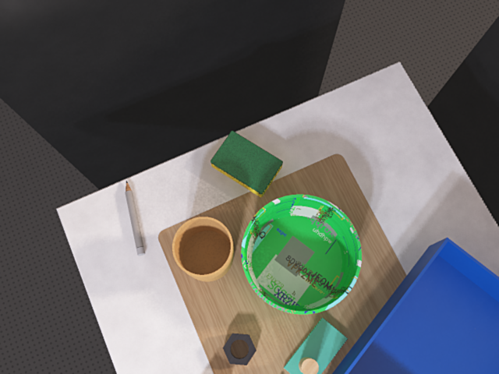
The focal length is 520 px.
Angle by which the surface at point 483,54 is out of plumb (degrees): 0
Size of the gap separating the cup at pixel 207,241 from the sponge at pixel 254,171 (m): 0.07
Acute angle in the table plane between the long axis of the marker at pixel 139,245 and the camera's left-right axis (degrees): 75
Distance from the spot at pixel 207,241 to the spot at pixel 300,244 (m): 0.13
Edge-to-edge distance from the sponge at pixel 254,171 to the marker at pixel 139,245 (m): 0.12
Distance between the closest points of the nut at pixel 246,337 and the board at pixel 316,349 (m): 0.04
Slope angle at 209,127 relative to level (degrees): 90
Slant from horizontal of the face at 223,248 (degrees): 0
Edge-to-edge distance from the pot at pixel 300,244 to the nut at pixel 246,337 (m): 0.05
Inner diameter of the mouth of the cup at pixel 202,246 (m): 0.07
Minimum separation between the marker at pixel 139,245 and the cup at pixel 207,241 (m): 0.05
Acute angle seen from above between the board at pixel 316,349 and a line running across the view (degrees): 50
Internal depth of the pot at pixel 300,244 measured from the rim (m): 0.07
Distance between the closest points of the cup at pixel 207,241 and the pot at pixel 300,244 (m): 0.01
